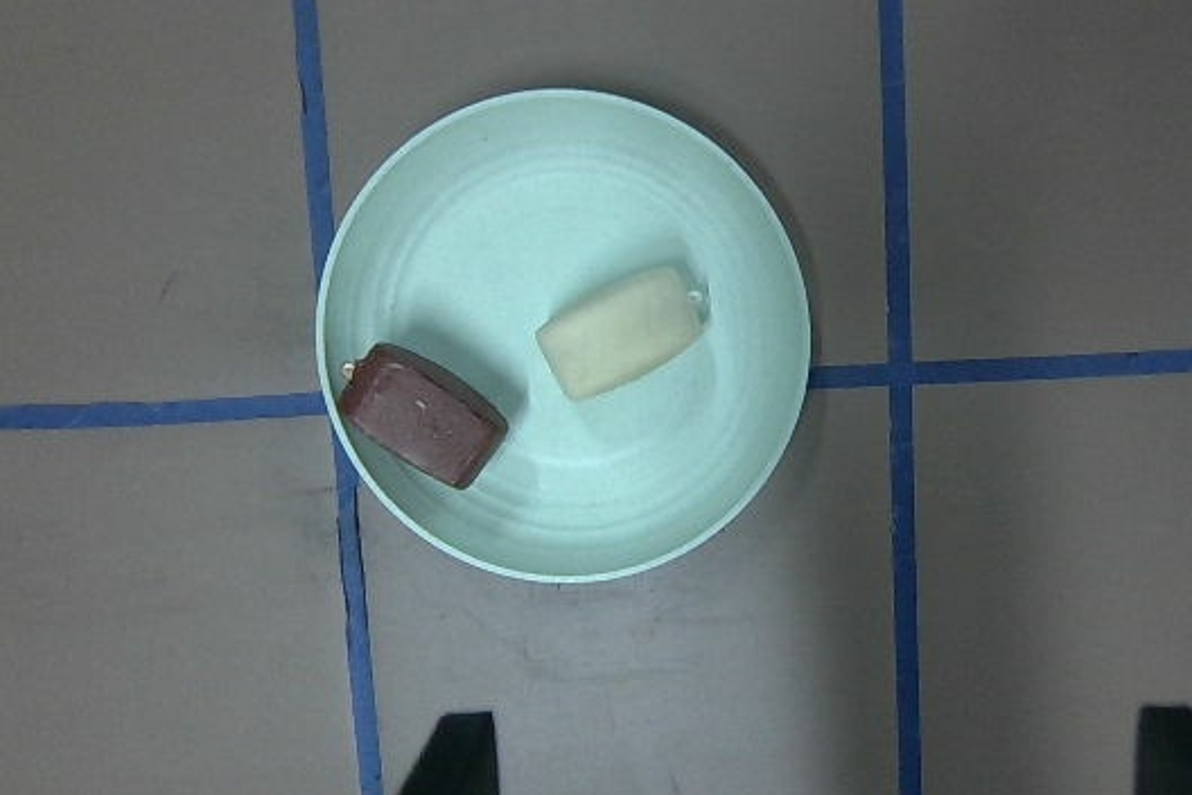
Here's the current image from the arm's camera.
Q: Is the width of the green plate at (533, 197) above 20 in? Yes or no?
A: No.
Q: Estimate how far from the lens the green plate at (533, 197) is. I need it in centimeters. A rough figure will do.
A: Approximately 44 cm.
